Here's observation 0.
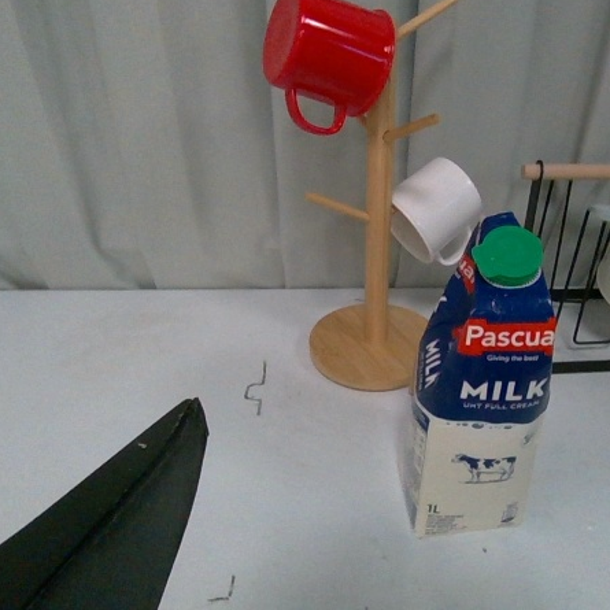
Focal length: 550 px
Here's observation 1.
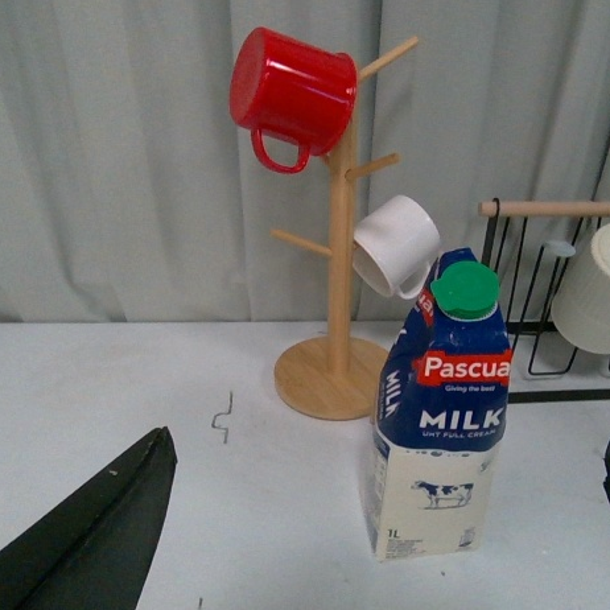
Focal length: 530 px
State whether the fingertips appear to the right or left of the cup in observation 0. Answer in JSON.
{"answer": "left"}

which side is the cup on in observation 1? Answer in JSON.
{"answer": "right"}

